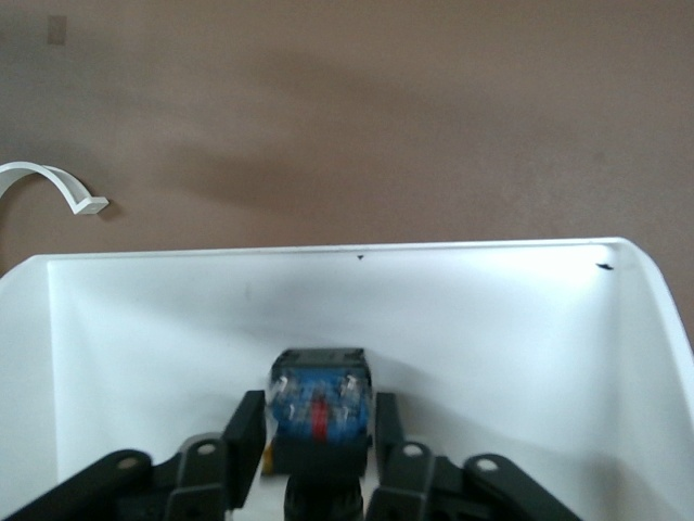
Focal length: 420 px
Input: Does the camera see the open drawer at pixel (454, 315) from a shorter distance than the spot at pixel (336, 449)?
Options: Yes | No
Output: No
